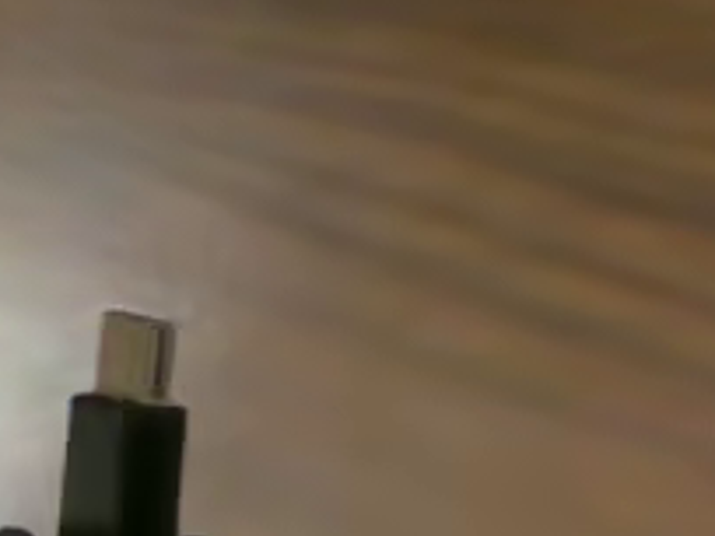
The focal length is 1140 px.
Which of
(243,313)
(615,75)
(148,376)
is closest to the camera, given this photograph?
(148,376)

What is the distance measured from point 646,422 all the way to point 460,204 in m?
0.040

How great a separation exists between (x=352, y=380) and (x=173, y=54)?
0.065 meters

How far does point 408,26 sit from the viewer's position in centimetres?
17.8

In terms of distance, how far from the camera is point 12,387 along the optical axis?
238 mm

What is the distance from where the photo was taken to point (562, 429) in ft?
0.597

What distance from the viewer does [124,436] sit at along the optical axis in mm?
87

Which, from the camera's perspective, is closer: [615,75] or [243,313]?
[615,75]

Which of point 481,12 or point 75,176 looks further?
point 75,176

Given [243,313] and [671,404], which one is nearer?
[671,404]

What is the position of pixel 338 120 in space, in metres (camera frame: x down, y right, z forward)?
(-0.024, -0.004, 0.187)

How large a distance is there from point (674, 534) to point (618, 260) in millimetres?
40

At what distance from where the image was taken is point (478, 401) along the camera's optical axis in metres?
0.187

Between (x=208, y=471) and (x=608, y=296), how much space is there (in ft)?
0.273

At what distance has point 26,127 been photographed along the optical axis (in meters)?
0.220

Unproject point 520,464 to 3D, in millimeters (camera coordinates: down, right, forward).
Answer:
(30, 24, 186)

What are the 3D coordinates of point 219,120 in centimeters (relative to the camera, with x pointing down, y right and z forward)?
(-2.6, -2.4, 19.8)

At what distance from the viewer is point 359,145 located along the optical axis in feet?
0.612

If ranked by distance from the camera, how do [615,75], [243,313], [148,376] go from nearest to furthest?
[148,376] < [615,75] < [243,313]

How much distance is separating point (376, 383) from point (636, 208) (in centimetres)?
5.2

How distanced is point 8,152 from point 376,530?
0.102m

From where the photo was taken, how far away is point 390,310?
190mm

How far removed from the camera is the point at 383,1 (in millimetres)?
179
